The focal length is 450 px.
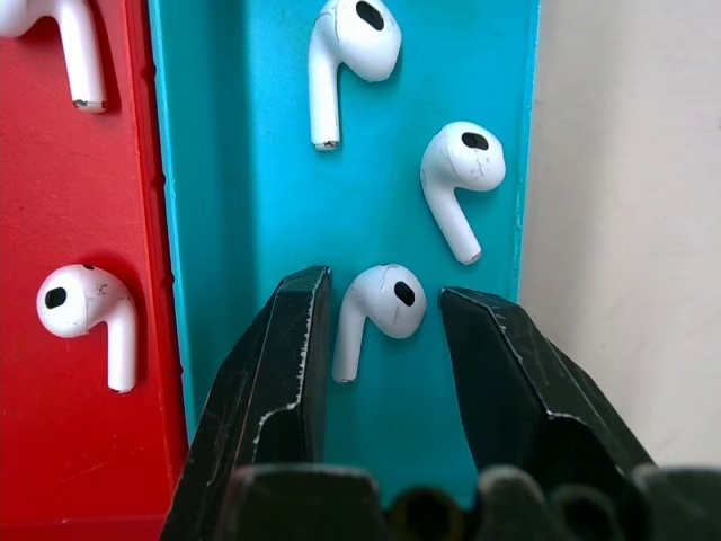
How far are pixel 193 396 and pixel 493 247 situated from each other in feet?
0.24

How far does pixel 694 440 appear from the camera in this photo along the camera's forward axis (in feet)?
0.43

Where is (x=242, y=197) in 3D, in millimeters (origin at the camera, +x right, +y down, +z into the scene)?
(-27, -17, 105)

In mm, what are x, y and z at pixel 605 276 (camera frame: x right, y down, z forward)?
(66, 2, 118)

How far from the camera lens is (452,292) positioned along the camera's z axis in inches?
3.92

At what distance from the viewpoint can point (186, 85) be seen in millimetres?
84

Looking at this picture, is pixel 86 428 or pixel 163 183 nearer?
pixel 163 183

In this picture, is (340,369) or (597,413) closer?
(597,413)

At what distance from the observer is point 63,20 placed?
0.09 metres

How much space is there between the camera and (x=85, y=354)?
0.337ft

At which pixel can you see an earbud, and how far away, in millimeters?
(376, 306), 93 millimeters

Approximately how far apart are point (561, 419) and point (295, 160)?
75mm

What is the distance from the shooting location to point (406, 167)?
102mm

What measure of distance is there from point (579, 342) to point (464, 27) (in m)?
0.09

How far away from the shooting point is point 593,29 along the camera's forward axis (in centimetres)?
10.4

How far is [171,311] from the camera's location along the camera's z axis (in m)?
0.09

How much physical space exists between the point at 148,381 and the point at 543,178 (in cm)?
10.8

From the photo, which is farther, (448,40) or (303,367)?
(448,40)
